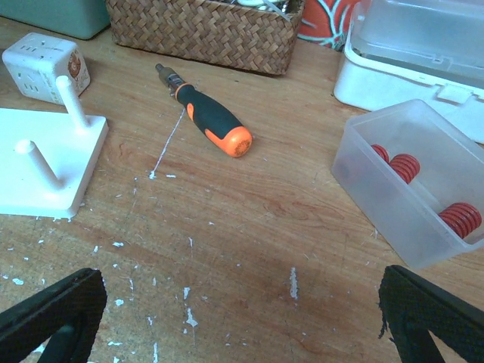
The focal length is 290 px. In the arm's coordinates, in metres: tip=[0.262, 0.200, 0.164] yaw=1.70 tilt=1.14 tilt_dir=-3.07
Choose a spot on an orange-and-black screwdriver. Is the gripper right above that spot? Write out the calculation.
Orange-and-black screwdriver: pixel (215, 121)
Where the gripper would land: (219, 353)
Offset right in the image ~ -0.017 m
Offset up in the image ~ 0.209 m
Image right, in the arm's axes = (cos(yaw), sin(yaw)) = (cos(1.70), sin(1.70)) = (-0.129, 0.992)
Image up, in the arm's axes = (-sin(yaw), cos(yaw)) = (-0.992, -0.129)
Move = offset right * image right + offset up * image up = -0.017 * (-0.129, 0.992) + 0.209 * (-0.992, -0.129) = (-0.205, -0.044) m
New position = tip + move = (0.262, 0.200) + (-0.205, -0.044) = (0.057, 0.156) m
Length of the move = sqrt((-0.205)**2 + (-0.044)**2) = 0.210 m
Lined up (within 0.02 m)? 0.210 >= 0.02, so no
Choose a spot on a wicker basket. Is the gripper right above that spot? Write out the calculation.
Wicker basket: pixel (239, 37)
Where the gripper would land: (219, 353)
Offset right in the image ~ 0.004 m
Offset up in the image ~ 0.346 m
Image right, in the arm's axes = (cos(yaw), sin(yaw)) = (cos(1.70), sin(1.70)) = (-0.129, 0.992)
Image up, in the arm's axes = (-sin(yaw), cos(yaw)) = (-0.992, -0.129)
Move = offset right * image right + offset up * image up = 0.004 * (-0.129, 0.992) + 0.346 * (-0.992, -0.129) = (-0.344, -0.041) m
New position = tip + move = (0.262, 0.200) + (-0.344, -0.041) = (-0.082, 0.159) m
Length of the move = sqrt((-0.344)**2 + (-0.041)**2) = 0.346 m
Lined up (within 0.02 m)? 0.346 >= 0.02, so no
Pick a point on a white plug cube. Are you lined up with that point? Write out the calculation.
White plug cube: pixel (39, 58)
Where the gripper would land: (219, 353)
Offset right in the image ~ -0.206 m
Offset up in the image ~ 0.254 m
Image right, in the arm's axes = (cos(yaw), sin(yaw)) = (cos(1.70), sin(1.70)) = (-0.129, 0.992)
Image up, in the arm's axes = (-sin(yaw), cos(yaw)) = (-0.992, -0.129)
Move = offset right * image right + offset up * image up = -0.206 * (-0.129, 0.992) + 0.254 * (-0.992, -0.129) = (-0.225, -0.237) m
New position = tip + move = (0.262, 0.200) + (-0.225, -0.237) = (0.037, -0.037) m
Length of the move = sqrt((-0.225)**2 + (-0.237)**2) = 0.327 m
Lined up (within 0.02 m)? 0.327 >= 0.02, so no
